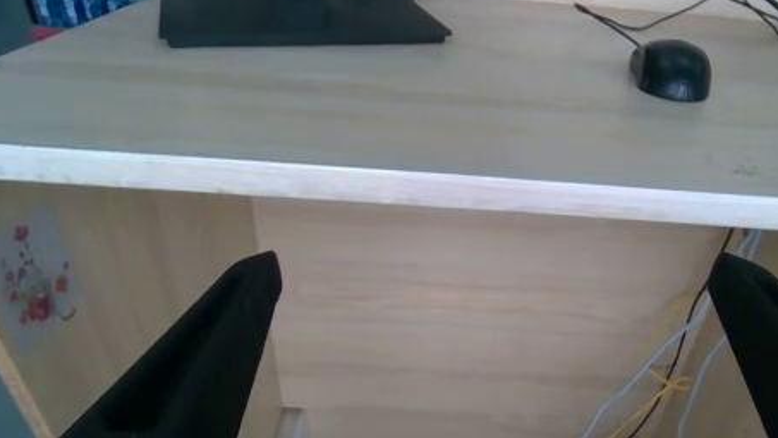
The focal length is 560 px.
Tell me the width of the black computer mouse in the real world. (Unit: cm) 5.6 centimeters
